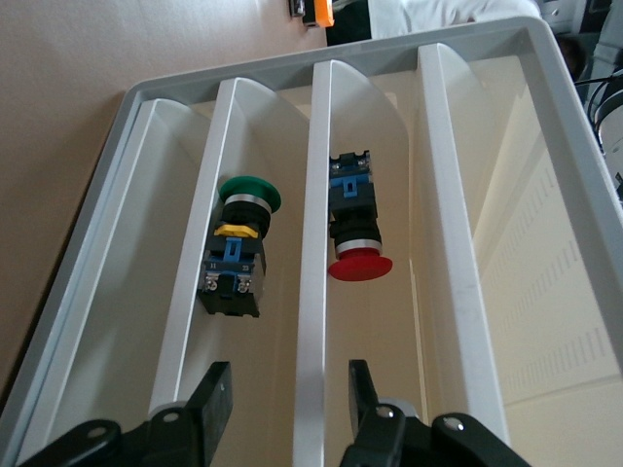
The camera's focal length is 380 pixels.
Operator: nearer the camera? the drawer at (x=309, y=321) or the spot at (x=63, y=112)
Robot: drawer at (x=309, y=321)
Operator: how far away is the red button at (x=355, y=229) from the camera in this shot
Report lengths in centimeters.
Robot: 22.5
Operator: Which is closest to the camera between the spot at (x=537, y=36) and the spot at (x=173, y=260)?
Robot: spot at (x=537, y=36)
